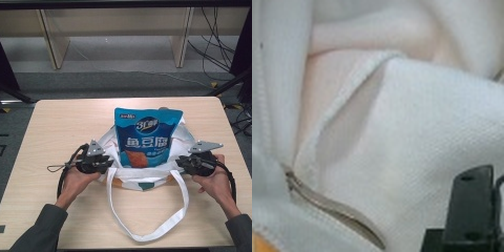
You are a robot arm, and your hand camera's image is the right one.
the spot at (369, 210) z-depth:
15.1 cm.
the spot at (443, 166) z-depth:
13.2 cm.
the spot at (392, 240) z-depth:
14.0 cm.
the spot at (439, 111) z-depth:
13.5 cm.
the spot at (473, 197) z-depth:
8.5 cm.
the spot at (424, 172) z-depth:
13.8 cm.
